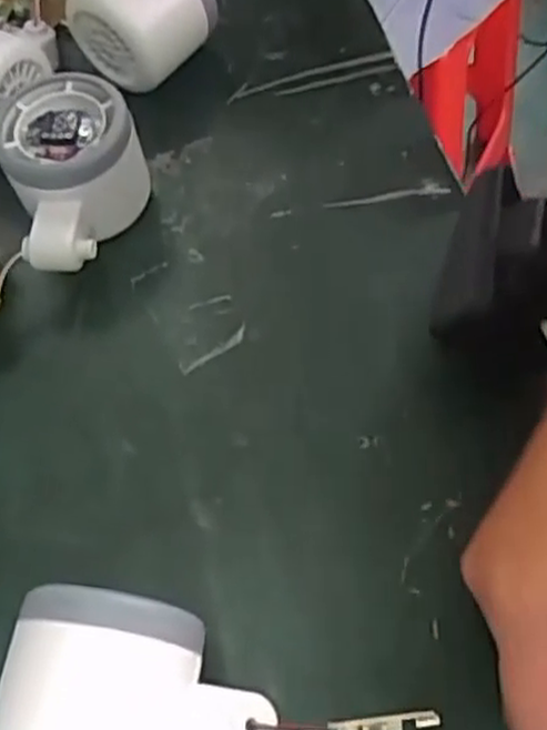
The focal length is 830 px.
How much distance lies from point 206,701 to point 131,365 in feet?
0.471

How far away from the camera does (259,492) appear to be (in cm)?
32.0

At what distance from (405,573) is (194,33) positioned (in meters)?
0.273

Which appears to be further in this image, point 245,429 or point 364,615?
point 245,429

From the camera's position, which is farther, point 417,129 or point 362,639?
point 417,129

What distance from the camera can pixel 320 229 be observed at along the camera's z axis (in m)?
0.376

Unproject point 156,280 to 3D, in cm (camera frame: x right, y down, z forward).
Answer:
(-5.2, -3.8, 37.2)

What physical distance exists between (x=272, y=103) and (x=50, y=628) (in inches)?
10.90

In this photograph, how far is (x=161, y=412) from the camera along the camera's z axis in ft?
1.124

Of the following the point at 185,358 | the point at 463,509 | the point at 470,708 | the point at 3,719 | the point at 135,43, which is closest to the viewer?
the point at 3,719

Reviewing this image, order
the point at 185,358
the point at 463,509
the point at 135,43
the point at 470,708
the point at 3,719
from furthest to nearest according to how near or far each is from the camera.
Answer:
the point at 135,43
the point at 185,358
the point at 463,509
the point at 470,708
the point at 3,719

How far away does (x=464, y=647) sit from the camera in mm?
288

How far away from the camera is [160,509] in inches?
12.61

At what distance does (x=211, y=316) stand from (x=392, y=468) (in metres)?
0.104

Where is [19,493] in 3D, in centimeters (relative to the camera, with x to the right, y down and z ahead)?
(-9.9, 5.0, 32.4)

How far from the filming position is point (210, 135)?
1.322ft

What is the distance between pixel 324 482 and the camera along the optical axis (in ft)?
1.052

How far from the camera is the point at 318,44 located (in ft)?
1.394

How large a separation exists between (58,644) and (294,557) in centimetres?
9.4

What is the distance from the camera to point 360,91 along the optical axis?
0.415 m

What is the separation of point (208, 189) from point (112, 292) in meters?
0.067

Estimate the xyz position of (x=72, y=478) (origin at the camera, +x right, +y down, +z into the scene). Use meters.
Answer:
(-0.079, 0.044, 0.327)

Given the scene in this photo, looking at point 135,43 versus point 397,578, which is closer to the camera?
point 397,578
